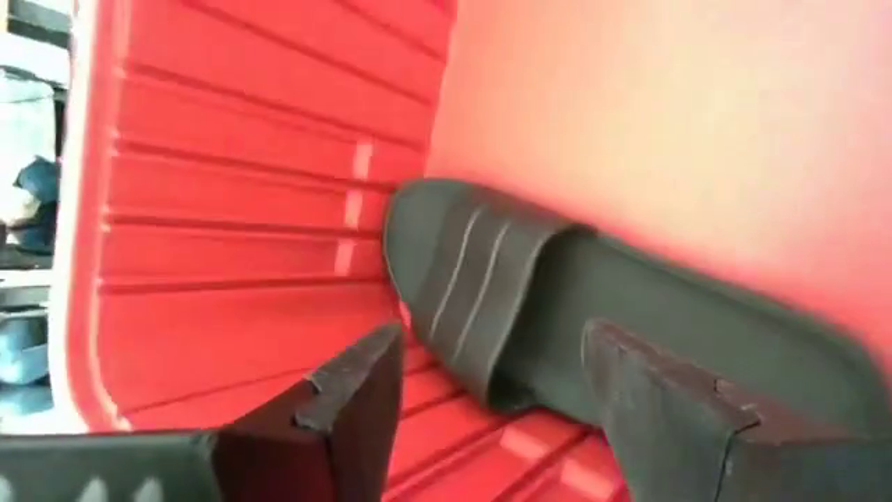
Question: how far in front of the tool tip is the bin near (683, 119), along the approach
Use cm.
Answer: 13.8 centimeters

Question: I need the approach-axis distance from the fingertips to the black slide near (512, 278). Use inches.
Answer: 4.9 inches

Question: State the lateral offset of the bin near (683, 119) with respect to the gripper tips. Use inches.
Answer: right: 4.2 inches

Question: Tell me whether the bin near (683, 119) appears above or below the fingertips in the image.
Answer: above

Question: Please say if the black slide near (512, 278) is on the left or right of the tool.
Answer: right

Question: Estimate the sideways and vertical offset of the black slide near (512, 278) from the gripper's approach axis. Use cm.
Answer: right: 2.2 centimeters, down: 3.7 centimeters

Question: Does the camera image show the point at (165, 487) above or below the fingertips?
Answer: below

